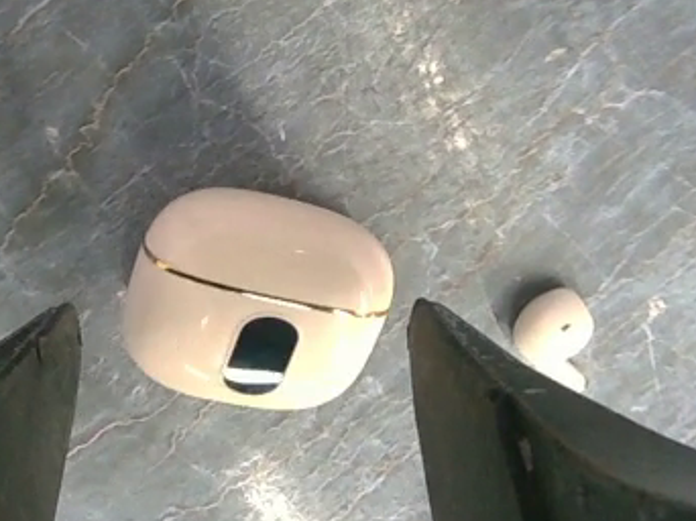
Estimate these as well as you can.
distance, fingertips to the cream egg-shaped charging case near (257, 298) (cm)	0.6
